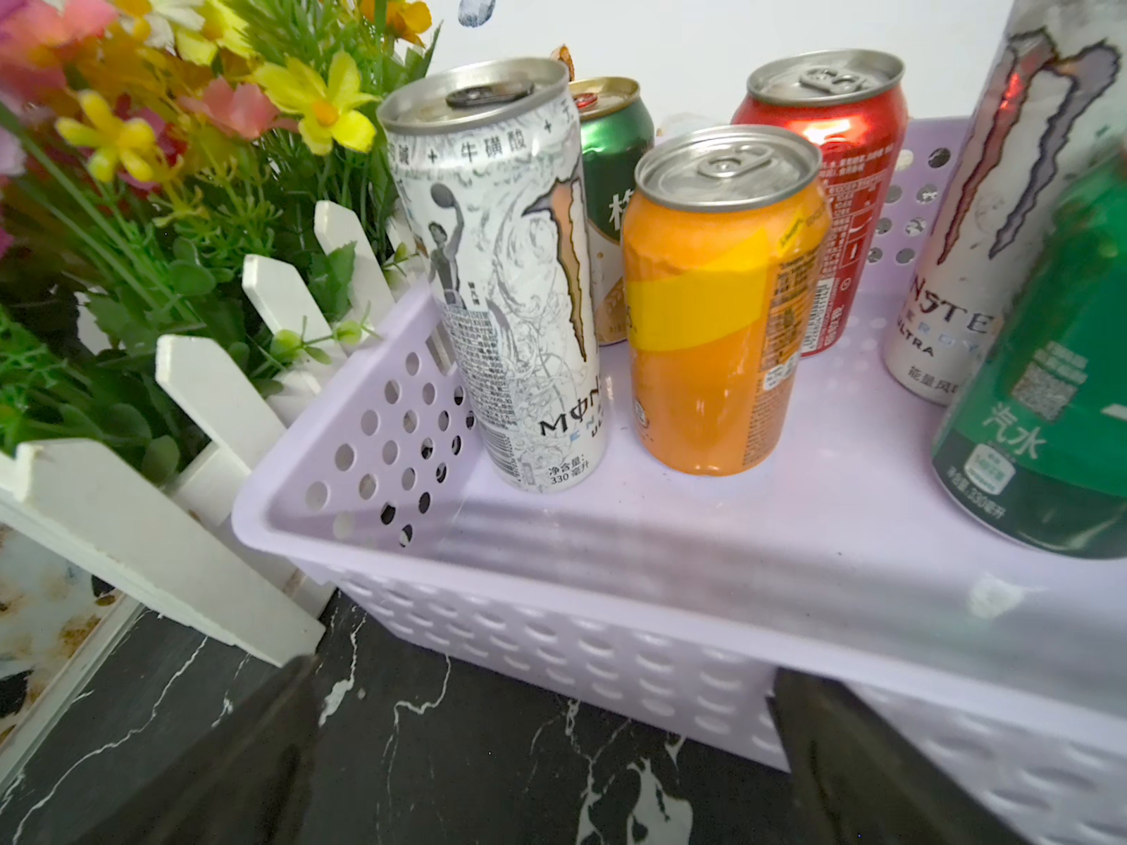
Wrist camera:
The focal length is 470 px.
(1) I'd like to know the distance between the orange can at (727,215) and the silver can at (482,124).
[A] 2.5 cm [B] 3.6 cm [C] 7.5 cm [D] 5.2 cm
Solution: C
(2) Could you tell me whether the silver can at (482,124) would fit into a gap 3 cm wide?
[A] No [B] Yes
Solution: A
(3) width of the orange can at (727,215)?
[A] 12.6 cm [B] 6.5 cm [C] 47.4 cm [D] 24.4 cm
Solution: B
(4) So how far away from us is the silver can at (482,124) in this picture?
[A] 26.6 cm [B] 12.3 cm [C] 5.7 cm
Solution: B
